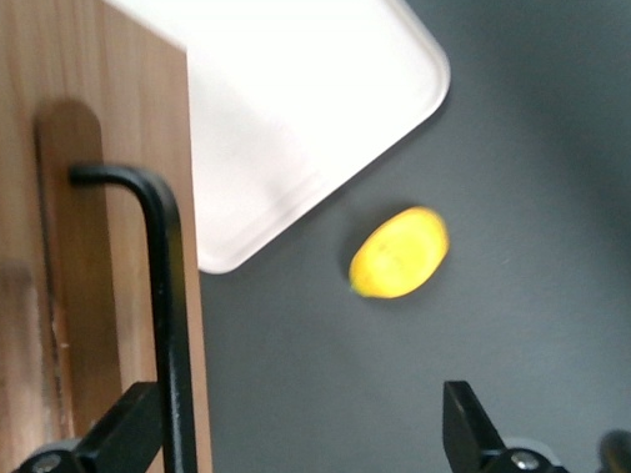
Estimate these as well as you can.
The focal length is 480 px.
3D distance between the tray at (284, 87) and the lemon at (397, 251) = 7 inches
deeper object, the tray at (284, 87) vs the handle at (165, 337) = the tray
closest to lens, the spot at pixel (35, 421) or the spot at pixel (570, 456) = the spot at pixel (35, 421)
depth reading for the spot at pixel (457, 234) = 16 inches
